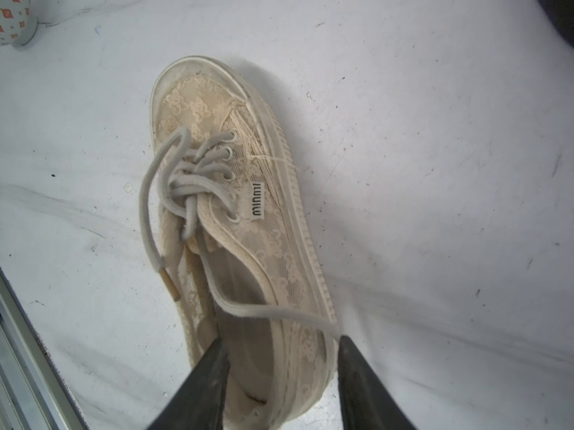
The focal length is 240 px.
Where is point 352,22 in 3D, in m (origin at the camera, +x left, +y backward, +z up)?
(-0.053, -0.197, 0.147)

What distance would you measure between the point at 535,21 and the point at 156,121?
10.50 inches

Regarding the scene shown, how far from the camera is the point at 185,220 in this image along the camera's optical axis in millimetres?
140

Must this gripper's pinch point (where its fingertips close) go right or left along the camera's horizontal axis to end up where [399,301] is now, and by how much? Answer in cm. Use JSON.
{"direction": "right", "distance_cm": 7.5}

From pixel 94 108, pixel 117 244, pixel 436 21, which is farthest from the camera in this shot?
pixel 94 108

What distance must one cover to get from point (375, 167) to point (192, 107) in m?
0.14

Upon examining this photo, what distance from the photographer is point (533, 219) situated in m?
0.15

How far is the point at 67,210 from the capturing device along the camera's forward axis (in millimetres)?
261

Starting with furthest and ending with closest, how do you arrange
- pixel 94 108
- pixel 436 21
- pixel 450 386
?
pixel 94 108 → pixel 436 21 → pixel 450 386

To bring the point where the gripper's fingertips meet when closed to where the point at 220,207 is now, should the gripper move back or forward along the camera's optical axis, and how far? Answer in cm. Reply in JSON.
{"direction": "forward", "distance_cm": 4.2}

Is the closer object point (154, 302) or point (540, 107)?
point (540, 107)

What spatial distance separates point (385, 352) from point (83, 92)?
0.40 meters

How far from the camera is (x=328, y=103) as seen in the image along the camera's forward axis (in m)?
0.19

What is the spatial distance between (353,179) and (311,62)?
0.332ft

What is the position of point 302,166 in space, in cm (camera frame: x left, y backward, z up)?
(-1.2, -18.9, 3.5)

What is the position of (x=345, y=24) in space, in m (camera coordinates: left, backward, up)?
(-0.047, -0.198, 0.146)

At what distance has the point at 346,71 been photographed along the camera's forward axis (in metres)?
0.19

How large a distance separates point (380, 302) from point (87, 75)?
0.39 metres

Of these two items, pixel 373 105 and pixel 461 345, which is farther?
pixel 373 105

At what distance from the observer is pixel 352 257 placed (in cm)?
17.1

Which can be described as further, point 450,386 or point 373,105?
point 373,105

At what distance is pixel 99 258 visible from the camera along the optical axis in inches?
9.38

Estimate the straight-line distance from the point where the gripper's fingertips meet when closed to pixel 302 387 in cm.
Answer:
3.8

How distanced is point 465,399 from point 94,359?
0.30m

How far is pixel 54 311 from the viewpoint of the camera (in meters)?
0.25

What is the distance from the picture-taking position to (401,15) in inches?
7.36

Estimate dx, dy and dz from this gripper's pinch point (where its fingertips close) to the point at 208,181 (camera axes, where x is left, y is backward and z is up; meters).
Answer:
(0.042, -0.039, 0.068)
